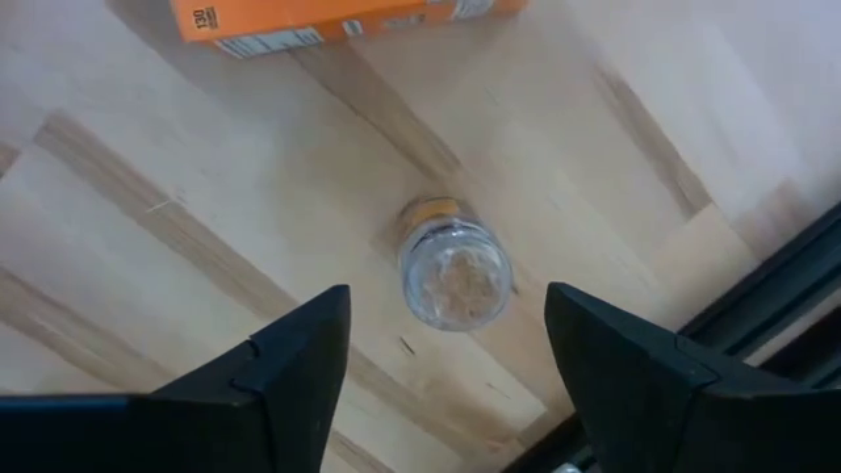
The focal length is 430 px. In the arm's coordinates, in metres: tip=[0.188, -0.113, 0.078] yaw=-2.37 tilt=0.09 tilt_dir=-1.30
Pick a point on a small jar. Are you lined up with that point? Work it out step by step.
Small jar: at (454, 260)
Spot straight below the gripper: (445, 261)
Error right in the image ≈ 0.003 m
Error up in the image ≈ 0.000 m
Image right, in the arm's axes = (cos(yaw), sin(yaw)) = (cos(-2.37), sin(-2.37)) = (-0.717, -0.697)
Image up, in the arm's axes = (-sin(yaw), cos(yaw)) = (0.697, -0.717)
Move = error right × image right + error up × image up = 0.003 × (-0.717, -0.697) + 0.000 × (0.697, -0.717) = (-0.002, -0.002) m
New position = tip + move = (0.188, -0.113) + (-0.002, -0.002) = (0.186, -0.115) m
Length of the move = √((-0.002)² + (-0.002)²) = 0.003 m
Lined up (within 0.02 m)? 0.003 < 0.02, so yes
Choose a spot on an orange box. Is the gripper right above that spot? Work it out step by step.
Orange box: at (252, 26)
Spot straight below the gripper: (445, 261)
Error right in the image ≈ -0.060 m
Error up in the image ≈ 0.072 m
Image right, in the arm's axes = (cos(yaw), sin(yaw)) = (cos(-2.37), sin(-2.37)) = (-0.717, -0.697)
Image up, in the arm's axes = (-sin(yaw), cos(yaw)) = (0.697, -0.717)
Move = error right × image right + error up × image up = -0.060 × (-0.717, -0.697) + 0.072 × (0.697, -0.717) = (0.093, -0.010) m
New position = tip + move = (0.188, -0.113) + (0.093, -0.010) = (0.281, -0.123) m
Length of the move = √(0.093² + (-0.010)²) = 0.094 m
Lined up (within 0.02 m)? 0.094 ≥ 0.02, so no
